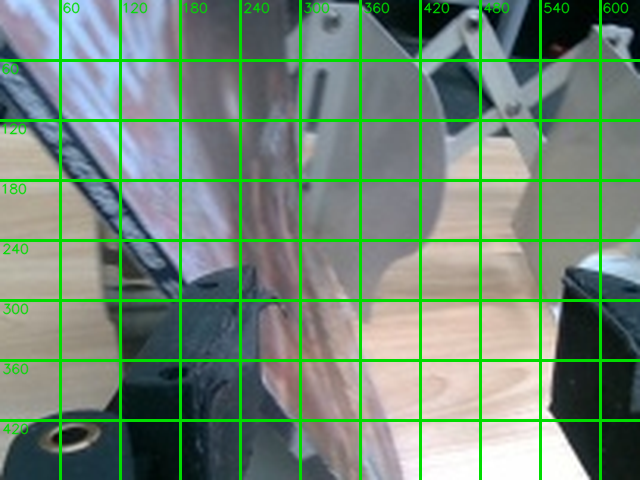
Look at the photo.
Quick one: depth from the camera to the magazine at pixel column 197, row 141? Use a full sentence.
From the look of it, the magazine at pixel column 197, row 141 is 7.7 in from the camera.
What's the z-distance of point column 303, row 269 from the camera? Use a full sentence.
The picture puts point column 303, row 269 at a depth of 11.8 in.
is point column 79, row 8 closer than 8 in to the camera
Yep.
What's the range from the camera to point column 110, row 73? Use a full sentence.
Point column 110, row 73 has a depth from the camera of 5.6 in.
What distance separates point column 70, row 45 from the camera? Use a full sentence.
Along the camera's viewing axis, point column 70, row 45 is 5.0 in out.
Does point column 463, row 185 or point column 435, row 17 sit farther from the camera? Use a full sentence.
When point column 463, row 185 and point column 435, row 17 are compared by camera distance, the farther is point column 435, row 17.
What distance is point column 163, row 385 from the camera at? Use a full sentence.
Along the camera's viewing axis, point column 163, row 385 is 2.8 in out.
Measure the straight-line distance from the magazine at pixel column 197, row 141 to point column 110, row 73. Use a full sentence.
The 3D distance between the magazine at pixel column 197, row 141 and point column 110, row 73 comes to 2.1 in.
